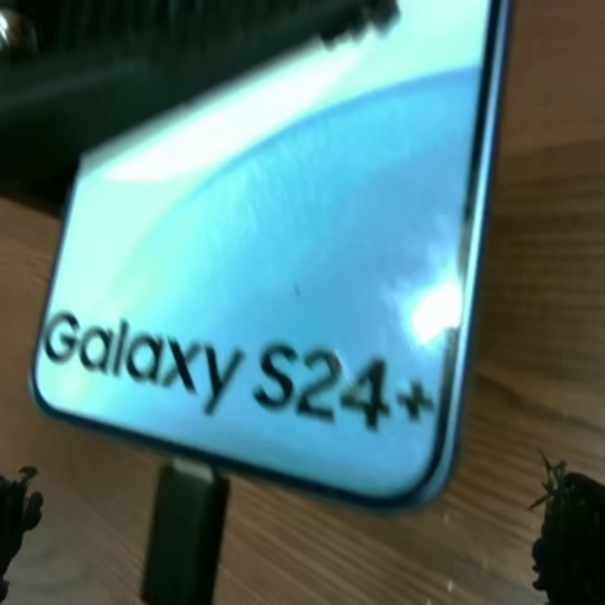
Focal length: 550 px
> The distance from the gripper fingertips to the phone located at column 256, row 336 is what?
It measures 3.4 cm.
